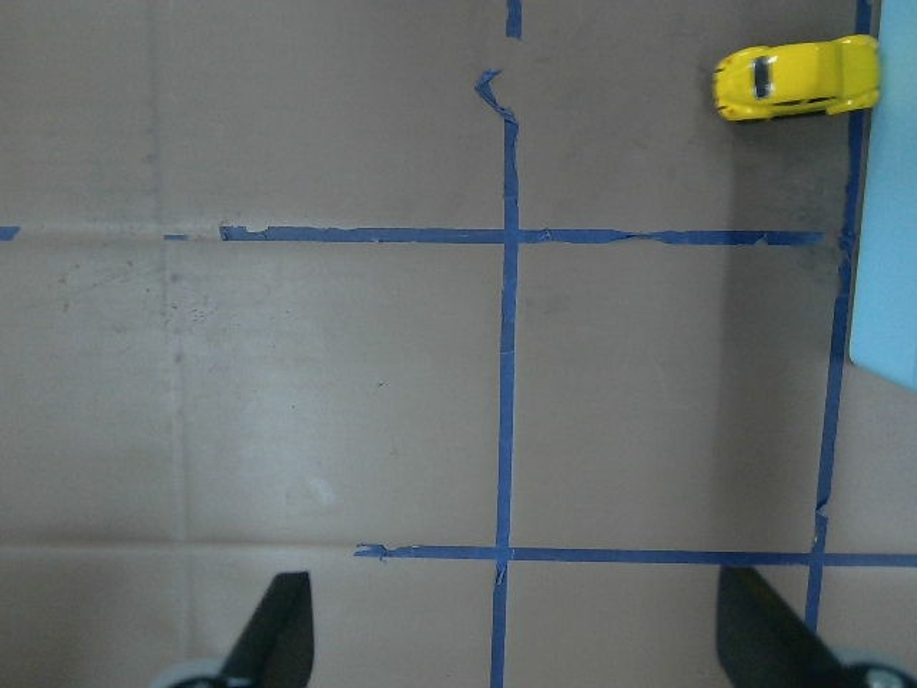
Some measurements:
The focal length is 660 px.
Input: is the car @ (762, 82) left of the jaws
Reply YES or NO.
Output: NO.
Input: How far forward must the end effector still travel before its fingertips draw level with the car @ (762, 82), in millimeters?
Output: Roughly 283 millimeters.
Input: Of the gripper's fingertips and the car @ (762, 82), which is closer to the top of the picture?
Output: The car @ (762, 82).
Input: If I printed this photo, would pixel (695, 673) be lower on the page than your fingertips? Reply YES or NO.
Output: YES.
